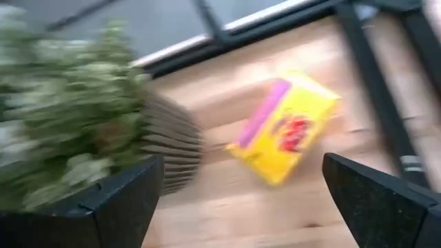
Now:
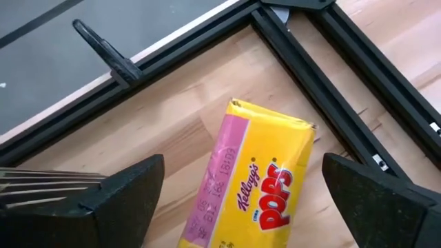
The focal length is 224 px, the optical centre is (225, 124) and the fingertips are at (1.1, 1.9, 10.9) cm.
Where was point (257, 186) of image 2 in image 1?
[286, 125]
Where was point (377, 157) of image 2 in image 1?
[408, 158]
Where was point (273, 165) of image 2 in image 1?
[303, 115]
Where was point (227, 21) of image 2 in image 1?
[312, 8]
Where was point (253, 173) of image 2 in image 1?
[287, 117]
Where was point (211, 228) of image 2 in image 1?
[250, 141]
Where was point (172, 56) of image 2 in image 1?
[258, 29]
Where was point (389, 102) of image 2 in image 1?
out of view
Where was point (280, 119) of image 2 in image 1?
[316, 90]
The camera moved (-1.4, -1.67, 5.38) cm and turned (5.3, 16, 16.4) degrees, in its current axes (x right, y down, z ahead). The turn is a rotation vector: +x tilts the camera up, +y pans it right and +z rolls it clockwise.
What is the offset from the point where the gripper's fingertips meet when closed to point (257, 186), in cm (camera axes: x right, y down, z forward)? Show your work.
In image 1: (286, 125)
Lens distortion: small
Corrected for the turn = (286, 125) rotated by (-5.3, -16, -16.4) degrees = (224, 137)
Parallax in y = 137 - 186 = -49 px
Pixels from centre = 137 - 124 = 13 px
Depth = (focal length * move down - pixels from centre * move ahead) / parallax = (224 * (-1.67) - 13 * 5.38) / (-49) = (-374.08 - 69.94) / (-49) = -444.02 / (-49) = 9.1 cm
Right of the camera = (x - centre x) * depth / focal length = (257 - 225) * 9.1 / 224 = 1.3 cm
Down from the camera = (y - centre y) * depth / focal length = (186 - 124) * 9.1 / 224 = 2.5 cm
From the fingertips = (right, down, depth) - fingertips = (1.3, 2.5, 9.1) - (1.1, 1.9, 10.9) = (0.2, 0.6, -1.8) cm
Would the fingertips close on that exact spot? yes
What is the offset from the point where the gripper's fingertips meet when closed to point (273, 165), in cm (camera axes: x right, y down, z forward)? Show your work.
In image 1: (303, 115)
Lens distortion: small
Corrected for the turn = (303, 115) rotated by (-5.3, -16, -16.4) degrees = (236, 124)
Parallax in y = 124 - 165 = -41 px
Pixels from centre = 124 - 124 = 0 px
Depth = (focal length * move down - pixels from centre * move ahead) / parallax = (224 * (-1.67) - 0 * 5.38) / (-41) = (-374.08 - 0) / (-41) = -374.08 / (-41) = 9.1 cm
Right of the camera = (x - centre x) * depth / focal length = (273 - 225) * 9.1 / 224 = 1.9 cm
Down from the camera = (y - centre y) * depth / focal length = (165 - 124) * 9.1 / 224 = 1.7 cm
From the fingertips = (right, down, depth) - fingertips = (1.9, 1.7, 9.1) - (1.1, 1.9, 10.9) = (0.8, -0.2, -1.8) cm
Would the fingertips close on that exact spot? yes
